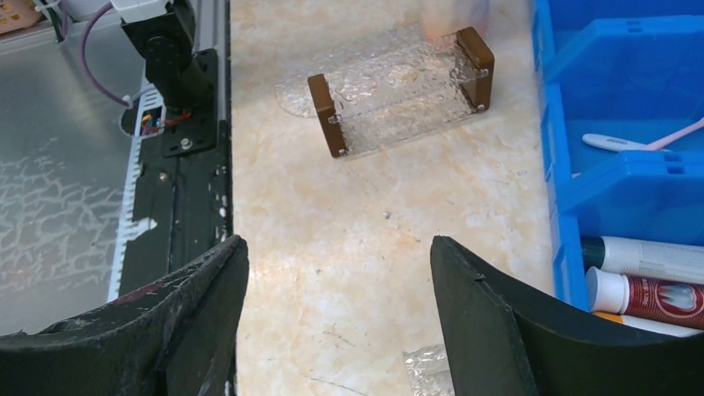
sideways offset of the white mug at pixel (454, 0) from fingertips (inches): 5 to the right
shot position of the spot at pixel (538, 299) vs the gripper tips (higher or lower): lower
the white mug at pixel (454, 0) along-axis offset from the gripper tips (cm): 39
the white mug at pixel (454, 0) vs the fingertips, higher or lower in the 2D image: higher
